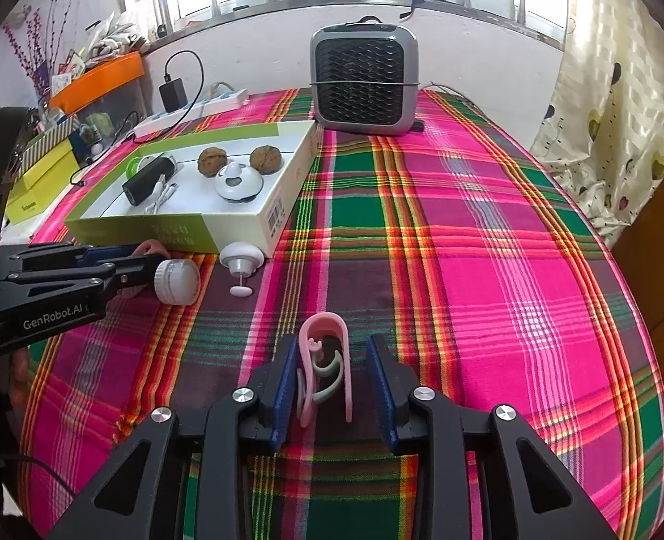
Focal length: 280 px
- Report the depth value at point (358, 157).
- Roughly 0.247 metres.
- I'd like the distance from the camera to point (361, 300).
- Roughly 0.146 metres.
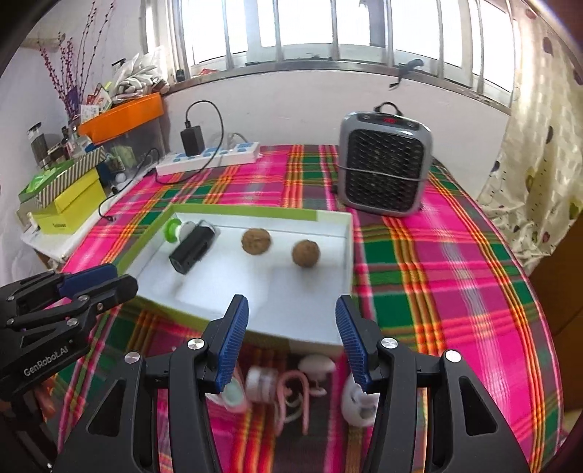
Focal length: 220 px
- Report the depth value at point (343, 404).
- Roughly 0.118 metres.
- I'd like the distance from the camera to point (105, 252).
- Roughly 0.270 metres.
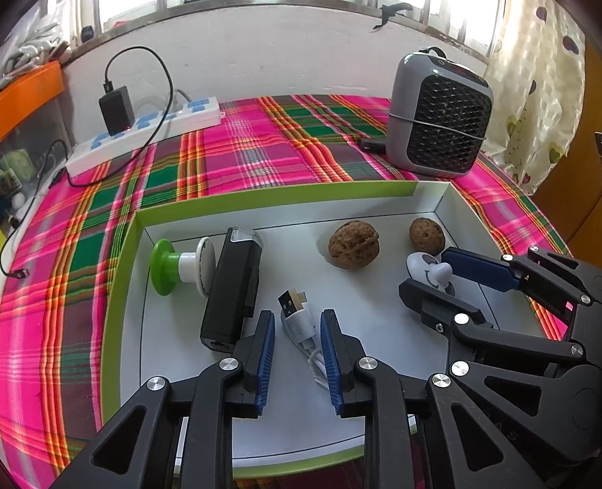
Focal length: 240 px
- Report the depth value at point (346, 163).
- Roughly 0.237 metres.
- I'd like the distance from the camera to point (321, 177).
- Roughly 0.216 metres.
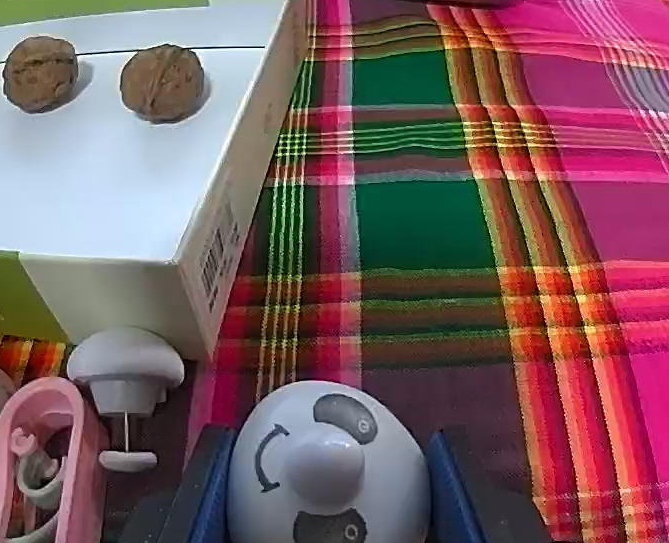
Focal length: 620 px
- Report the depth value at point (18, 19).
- Roughly 0.229 metres.
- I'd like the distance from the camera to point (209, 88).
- Roughly 0.215 metres.
